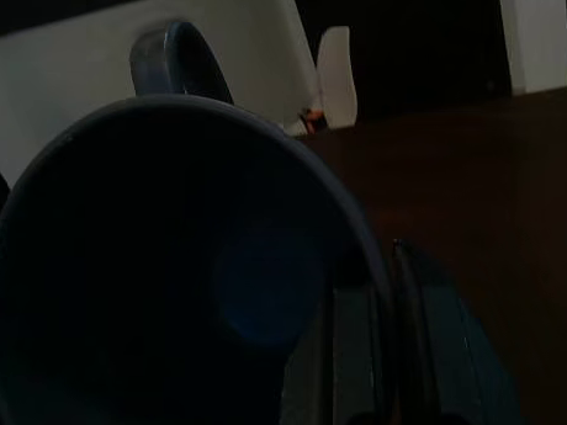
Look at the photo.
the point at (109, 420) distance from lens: 12.0 cm
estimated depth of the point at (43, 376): 11.3 cm
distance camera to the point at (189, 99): 8.9 cm
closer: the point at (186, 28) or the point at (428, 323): the point at (428, 323)
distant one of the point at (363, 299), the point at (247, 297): the point at (247, 297)
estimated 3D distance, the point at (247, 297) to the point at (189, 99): 7.9 cm
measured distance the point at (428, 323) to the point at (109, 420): 8.1 cm
